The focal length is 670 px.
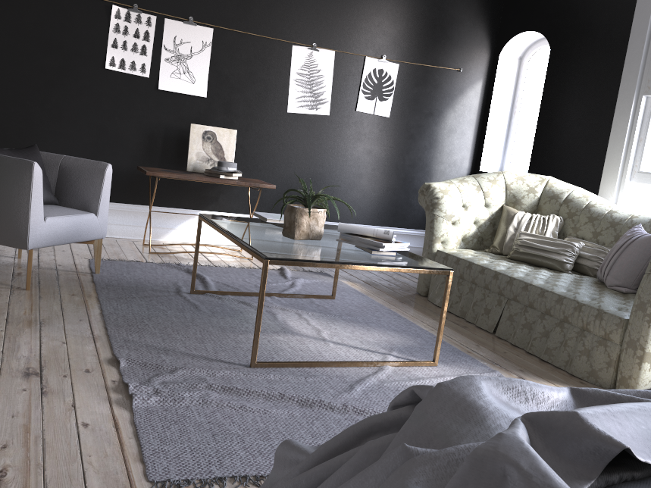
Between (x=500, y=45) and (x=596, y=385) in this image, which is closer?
(x=596, y=385)

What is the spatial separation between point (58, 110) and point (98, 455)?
4.47 metres

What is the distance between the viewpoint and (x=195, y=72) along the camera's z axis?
6.38 metres

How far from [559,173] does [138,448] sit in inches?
210

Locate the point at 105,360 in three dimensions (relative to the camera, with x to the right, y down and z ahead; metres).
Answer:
(-1.04, 0.55, 3.17)

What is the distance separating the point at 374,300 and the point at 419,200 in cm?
107

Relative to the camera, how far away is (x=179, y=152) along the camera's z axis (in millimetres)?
6467

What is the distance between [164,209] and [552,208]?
3.56 m

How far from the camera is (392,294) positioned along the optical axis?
218 inches

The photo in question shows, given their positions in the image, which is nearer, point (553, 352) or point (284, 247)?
point (284, 247)

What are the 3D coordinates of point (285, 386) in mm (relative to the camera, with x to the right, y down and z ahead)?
(-187, 664, 3136)

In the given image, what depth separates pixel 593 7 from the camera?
633cm

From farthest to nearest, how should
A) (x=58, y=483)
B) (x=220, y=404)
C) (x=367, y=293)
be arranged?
1. (x=367, y=293)
2. (x=220, y=404)
3. (x=58, y=483)

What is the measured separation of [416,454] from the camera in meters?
1.07

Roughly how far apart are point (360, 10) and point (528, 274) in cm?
358

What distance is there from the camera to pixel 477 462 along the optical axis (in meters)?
0.90

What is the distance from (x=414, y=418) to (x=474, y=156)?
691 centimetres

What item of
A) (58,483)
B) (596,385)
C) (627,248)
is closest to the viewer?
(58,483)

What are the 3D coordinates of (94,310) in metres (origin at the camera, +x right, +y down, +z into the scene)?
(-1.35, 0.39, 3.94)

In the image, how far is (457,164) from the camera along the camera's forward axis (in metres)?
7.73

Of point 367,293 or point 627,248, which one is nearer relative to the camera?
point 627,248

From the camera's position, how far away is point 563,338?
4120mm

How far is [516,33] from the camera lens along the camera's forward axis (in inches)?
288
